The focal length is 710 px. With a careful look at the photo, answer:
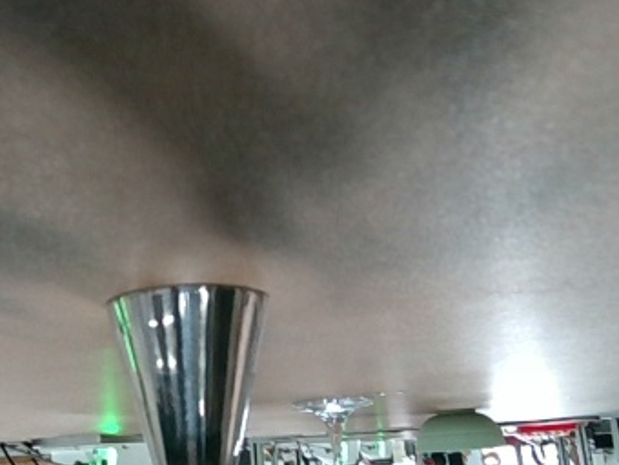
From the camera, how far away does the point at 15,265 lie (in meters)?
0.120

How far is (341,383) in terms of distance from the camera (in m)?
0.414

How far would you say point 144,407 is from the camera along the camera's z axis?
0.525 ft

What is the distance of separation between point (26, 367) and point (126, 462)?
97.4cm

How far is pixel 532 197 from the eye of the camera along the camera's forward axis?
0.114 meters

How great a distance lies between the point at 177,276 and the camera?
14.0cm

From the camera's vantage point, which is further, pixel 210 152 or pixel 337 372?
pixel 337 372

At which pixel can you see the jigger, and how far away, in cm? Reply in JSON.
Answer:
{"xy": [188, 363], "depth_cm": 15.2}

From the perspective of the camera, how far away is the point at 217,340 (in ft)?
0.504

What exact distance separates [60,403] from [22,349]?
22.1cm

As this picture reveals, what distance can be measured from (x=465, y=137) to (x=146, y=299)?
85 mm

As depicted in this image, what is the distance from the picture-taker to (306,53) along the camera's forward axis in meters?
0.066

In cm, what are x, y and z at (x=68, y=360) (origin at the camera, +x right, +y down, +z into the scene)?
(-8.4, 4.5, 23.8)

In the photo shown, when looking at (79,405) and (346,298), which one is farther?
(79,405)

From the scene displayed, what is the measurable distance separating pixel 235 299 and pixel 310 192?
2.30 inches

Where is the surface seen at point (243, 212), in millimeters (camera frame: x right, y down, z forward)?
(-10, -3, 106)

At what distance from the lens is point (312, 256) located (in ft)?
0.443

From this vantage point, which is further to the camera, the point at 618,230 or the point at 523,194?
the point at 618,230
